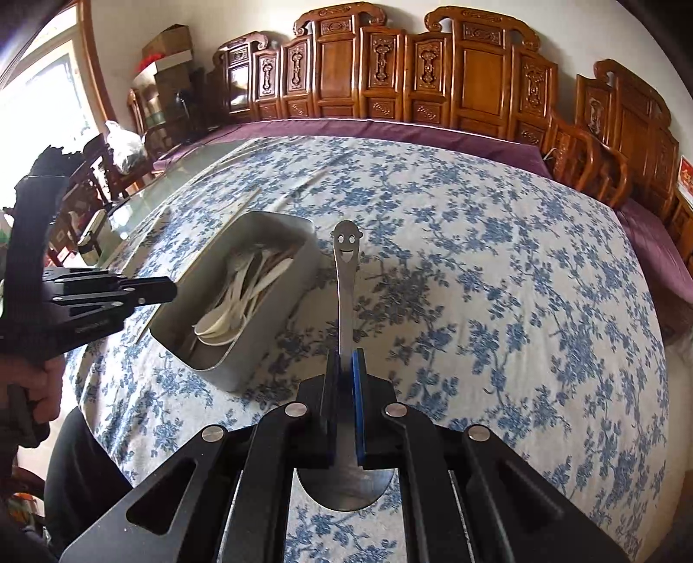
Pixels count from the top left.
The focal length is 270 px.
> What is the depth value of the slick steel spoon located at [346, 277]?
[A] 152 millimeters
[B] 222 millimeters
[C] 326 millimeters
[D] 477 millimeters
A
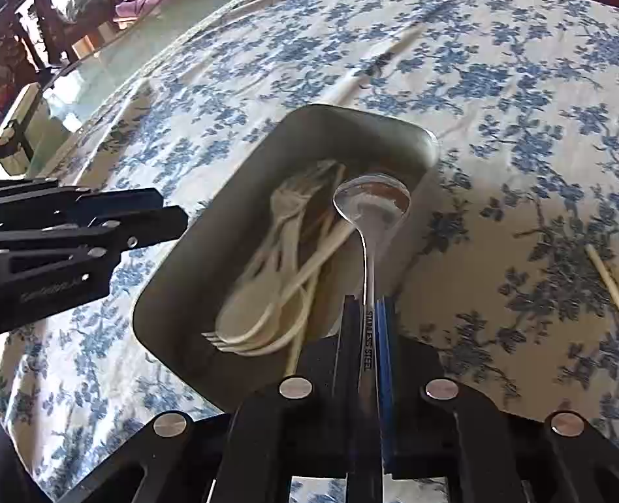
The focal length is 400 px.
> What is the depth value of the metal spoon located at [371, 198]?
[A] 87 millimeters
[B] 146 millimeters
B
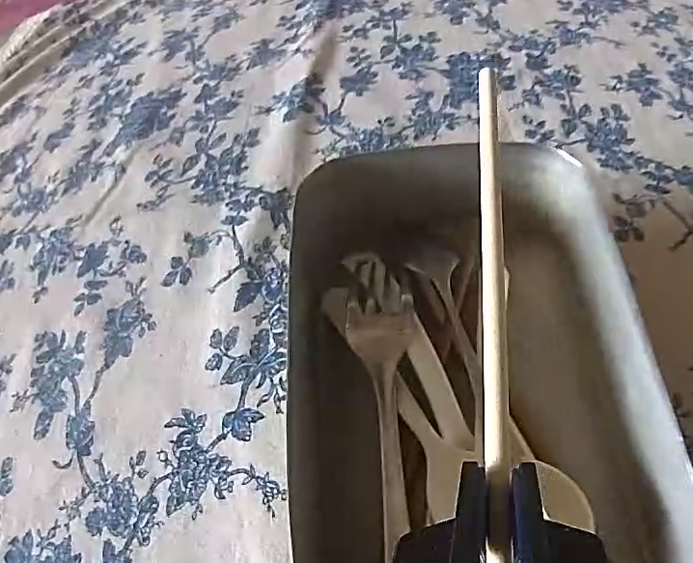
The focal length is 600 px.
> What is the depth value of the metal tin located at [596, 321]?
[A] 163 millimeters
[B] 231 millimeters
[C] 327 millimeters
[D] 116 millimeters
B
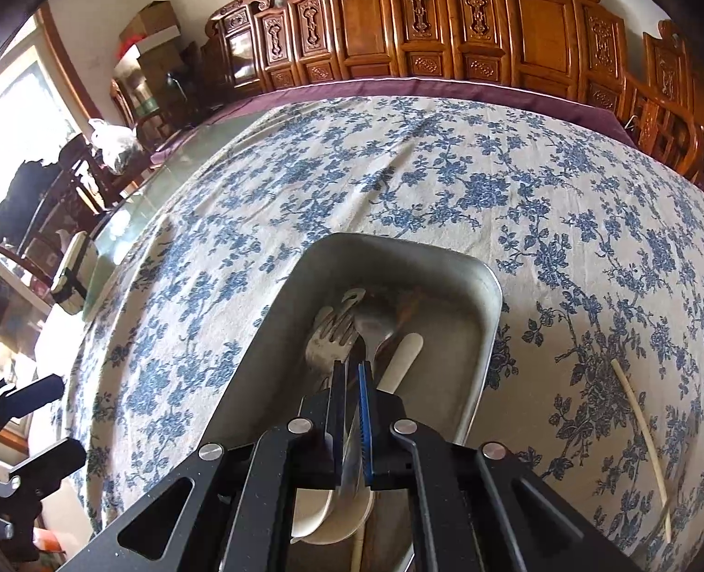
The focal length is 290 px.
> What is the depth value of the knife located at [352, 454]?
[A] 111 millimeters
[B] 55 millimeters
A
